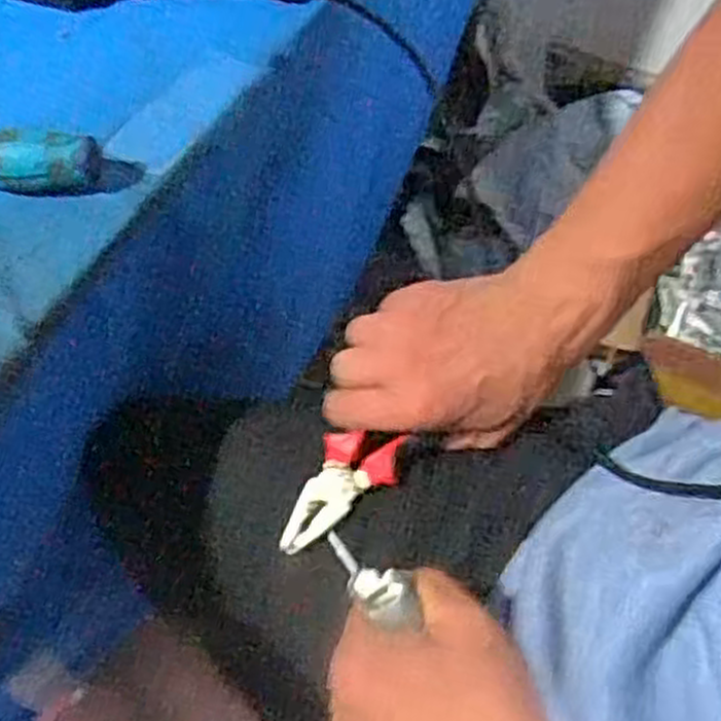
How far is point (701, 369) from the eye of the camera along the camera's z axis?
0.90 metres

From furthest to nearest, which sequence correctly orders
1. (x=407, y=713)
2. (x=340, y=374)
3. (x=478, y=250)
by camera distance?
(x=478, y=250), (x=340, y=374), (x=407, y=713)

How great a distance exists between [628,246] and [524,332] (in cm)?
6.3

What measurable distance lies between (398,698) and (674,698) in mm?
93

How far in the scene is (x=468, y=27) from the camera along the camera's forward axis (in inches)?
38.32

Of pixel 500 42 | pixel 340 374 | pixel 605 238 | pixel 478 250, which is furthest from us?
pixel 478 250

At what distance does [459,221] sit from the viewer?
1.10 m

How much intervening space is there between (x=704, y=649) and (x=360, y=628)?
12.2 cm

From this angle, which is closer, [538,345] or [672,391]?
[538,345]

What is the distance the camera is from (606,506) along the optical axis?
38.3cm

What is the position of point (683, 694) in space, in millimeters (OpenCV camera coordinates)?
(103, 107, 274)

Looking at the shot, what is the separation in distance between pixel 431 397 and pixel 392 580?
126mm

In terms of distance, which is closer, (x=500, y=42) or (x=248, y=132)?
(x=248, y=132)

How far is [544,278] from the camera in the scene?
417 millimetres

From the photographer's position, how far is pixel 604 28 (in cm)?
103.3

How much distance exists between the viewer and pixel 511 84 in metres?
1.04

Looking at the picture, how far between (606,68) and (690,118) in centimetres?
76.7

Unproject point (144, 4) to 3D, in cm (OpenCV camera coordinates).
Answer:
(-14.3, -23.5, 53.5)

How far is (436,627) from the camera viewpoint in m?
0.32

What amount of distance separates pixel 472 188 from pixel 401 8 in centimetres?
27.4

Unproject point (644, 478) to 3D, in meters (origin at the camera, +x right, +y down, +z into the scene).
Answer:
(0.129, 0.055, 0.392)

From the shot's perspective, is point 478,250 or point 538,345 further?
point 478,250

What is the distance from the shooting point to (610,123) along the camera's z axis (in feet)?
3.49
